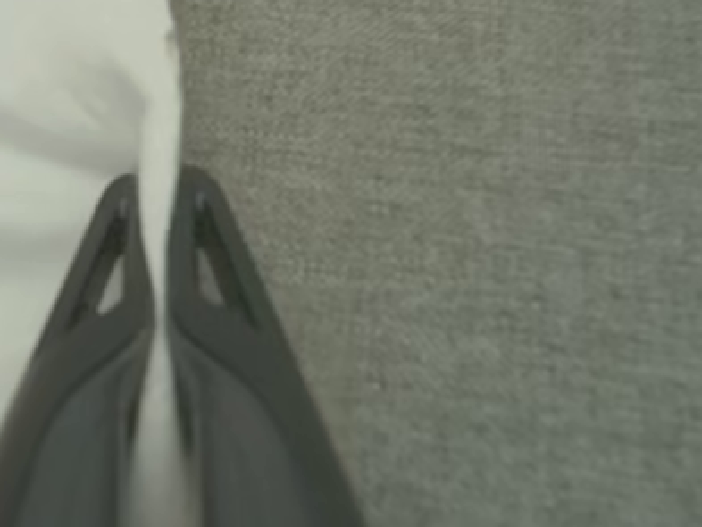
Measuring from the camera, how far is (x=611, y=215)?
11.8 cm

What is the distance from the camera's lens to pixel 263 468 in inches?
2.78

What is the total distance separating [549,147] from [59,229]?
6.2 centimetres

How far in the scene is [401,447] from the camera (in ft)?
0.35

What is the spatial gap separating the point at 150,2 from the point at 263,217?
3.2 centimetres

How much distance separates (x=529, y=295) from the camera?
0.11 meters

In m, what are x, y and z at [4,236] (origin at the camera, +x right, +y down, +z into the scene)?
(-0.042, -0.003, 0.105)

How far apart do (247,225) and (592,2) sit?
5.7 centimetres

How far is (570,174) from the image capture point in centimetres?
11.9

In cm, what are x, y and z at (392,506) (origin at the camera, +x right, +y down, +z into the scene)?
(0.4, 2.6, 10.4)

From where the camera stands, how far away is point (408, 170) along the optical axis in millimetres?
116

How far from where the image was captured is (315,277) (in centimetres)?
11.1

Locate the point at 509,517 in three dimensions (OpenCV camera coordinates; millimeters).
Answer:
(16, 26, 106)

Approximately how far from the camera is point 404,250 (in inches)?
4.45

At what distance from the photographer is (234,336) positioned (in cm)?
8.1

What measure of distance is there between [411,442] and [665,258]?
38 mm

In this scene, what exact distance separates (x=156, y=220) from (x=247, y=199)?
0.069ft

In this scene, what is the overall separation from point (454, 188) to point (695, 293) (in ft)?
0.09
